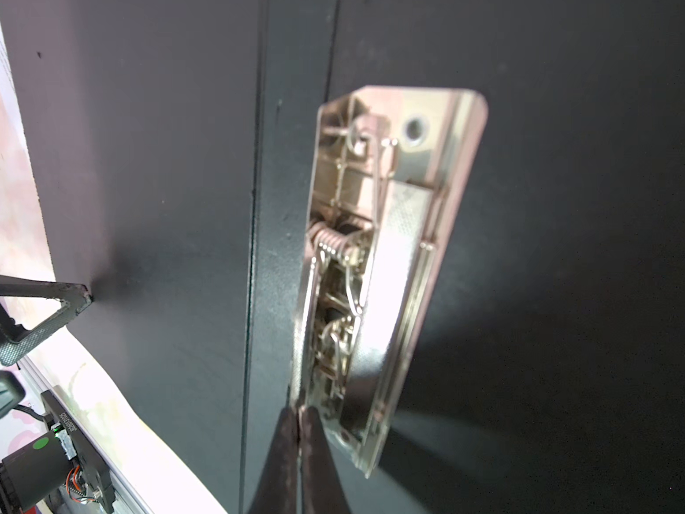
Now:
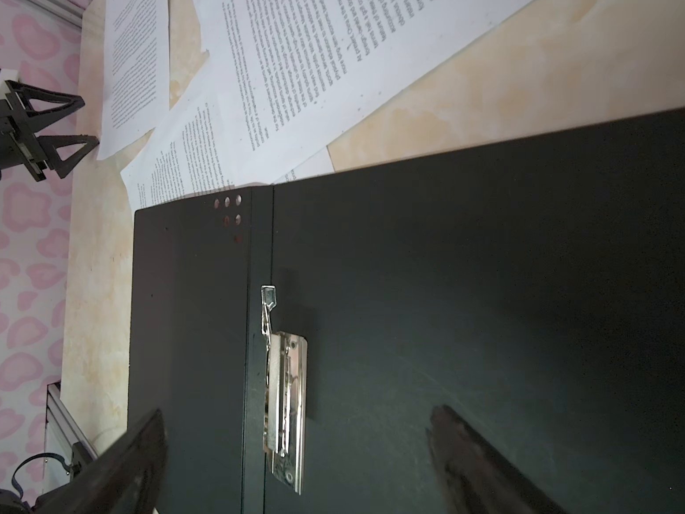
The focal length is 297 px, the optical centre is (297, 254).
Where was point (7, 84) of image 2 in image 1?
out of view
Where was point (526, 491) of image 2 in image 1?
on the gripper
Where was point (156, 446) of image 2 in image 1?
on the gripper
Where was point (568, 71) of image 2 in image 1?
out of view
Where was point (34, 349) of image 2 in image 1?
out of view
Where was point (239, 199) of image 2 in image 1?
out of view
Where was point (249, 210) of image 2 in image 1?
out of view
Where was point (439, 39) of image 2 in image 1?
out of view
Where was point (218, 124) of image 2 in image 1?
out of view
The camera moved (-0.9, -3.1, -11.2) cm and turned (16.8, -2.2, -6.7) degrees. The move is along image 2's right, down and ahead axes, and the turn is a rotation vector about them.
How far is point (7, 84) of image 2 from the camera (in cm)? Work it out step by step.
Match in image 1: out of view, so can't triangulate
Depth by eye ≈ 37.0 cm
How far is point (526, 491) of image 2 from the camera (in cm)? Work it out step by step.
Match in image 1: it moves with the camera, so can't triangulate
Depth by eye ≈ 6.1 cm
